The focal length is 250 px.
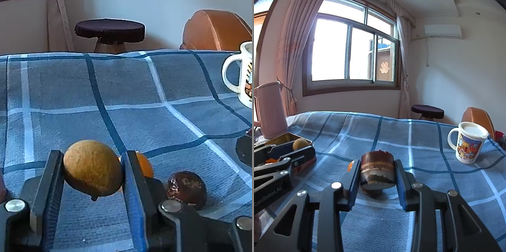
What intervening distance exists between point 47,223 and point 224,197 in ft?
0.646

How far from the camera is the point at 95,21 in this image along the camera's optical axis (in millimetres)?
2242

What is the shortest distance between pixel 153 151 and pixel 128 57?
7.80 inches

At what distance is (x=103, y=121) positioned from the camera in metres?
0.331

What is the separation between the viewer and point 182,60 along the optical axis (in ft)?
1.435

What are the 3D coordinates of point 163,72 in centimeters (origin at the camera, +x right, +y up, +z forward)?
(6.5, 8.8, 41.6)

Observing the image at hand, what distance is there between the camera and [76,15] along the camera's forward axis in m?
2.451

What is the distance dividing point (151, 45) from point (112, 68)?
7.398 feet

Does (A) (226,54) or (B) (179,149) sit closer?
(B) (179,149)

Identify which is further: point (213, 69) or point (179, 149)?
point (213, 69)

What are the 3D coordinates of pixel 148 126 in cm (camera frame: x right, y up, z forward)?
(2.9, -0.1, 33.1)

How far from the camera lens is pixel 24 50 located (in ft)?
6.394

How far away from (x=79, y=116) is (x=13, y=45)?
5.767 ft

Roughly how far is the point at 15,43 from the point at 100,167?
199.9 cm

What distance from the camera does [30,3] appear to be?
187.2 cm

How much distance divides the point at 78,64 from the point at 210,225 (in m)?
0.346

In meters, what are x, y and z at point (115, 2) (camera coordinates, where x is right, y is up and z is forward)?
(-0.080, 1.243, 2.328)

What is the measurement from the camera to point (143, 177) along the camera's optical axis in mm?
102

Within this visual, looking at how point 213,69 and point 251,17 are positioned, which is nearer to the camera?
point 213,69

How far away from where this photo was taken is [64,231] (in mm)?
184

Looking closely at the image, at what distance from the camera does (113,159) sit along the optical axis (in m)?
0.112

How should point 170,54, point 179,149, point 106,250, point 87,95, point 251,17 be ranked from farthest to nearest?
point 251,17 → point 170,54 → point 87,95 → point 179,149 → point 106,250

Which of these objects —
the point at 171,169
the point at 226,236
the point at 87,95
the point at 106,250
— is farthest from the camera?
the point at 87,95
